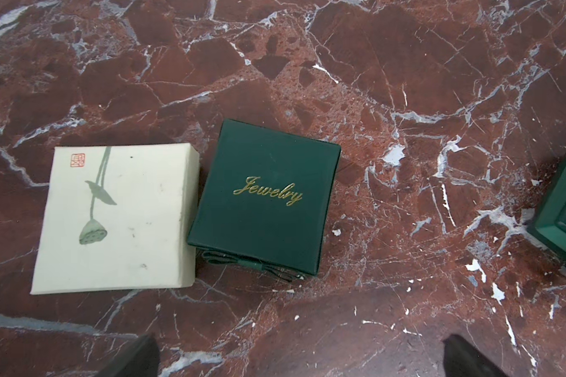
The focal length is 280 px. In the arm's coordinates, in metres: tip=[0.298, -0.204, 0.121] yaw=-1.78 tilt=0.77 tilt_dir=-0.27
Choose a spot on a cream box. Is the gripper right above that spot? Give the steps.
Cream box: at (116, 218)
Where the gripper would land: (294, 315)
Gap right in the image ≈ -0.112 m
Gap up in the image ≈ 0.058 m
Image right, in the arm's axes = (cos(yaw), sin(yaw)) = (cos(-1.78), sin(-1.78)) = (-0.208, -0.978)
Image up, in the arm's axes = (-sin(yaw), cos(yaw)) = (0.978, -0.208)
Move = gap right * image right + gap up * image up = -0.112 * (-0.208, -0.978) + 0.058 * (0.978, -0.208) = (0.080, 0.097) m
New position = tip + move = (0.298, -0.204) + (0.080, 0.097) = (0.378, -0.107) m
Distance to move = sqrt(0.080^2 + 0.097^2) = 0.126 m
Lined up (within 0.02 m)? 0.126 >= 0.02, so no
